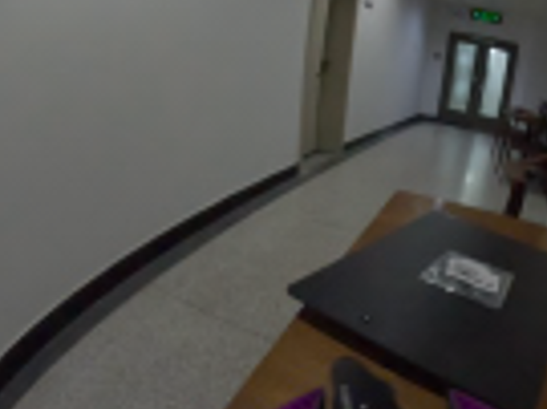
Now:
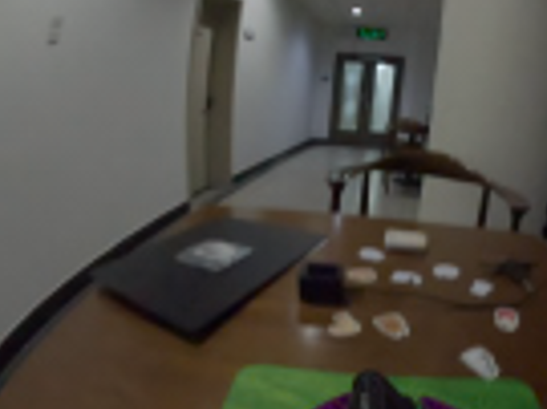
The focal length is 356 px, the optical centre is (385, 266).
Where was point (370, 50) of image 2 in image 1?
[484, 33]
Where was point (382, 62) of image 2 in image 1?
[496, 47]
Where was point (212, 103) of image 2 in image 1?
[328, 68]
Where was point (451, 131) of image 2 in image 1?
out of view
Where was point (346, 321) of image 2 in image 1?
out of view
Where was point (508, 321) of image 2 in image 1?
out of view
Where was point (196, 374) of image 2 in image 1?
out of view
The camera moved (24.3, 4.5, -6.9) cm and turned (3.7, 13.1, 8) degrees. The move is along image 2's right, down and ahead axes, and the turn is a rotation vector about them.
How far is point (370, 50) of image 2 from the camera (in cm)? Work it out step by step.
Same point in image 1: (484, 33)
Lens distortion: too large to triangulate
Depth ≈ 577.6 cm
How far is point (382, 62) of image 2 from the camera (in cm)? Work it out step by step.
Same point in image 1: (496, 47)
Lens distortion: too large to triangulate
Depth ≈ 585.7 cm
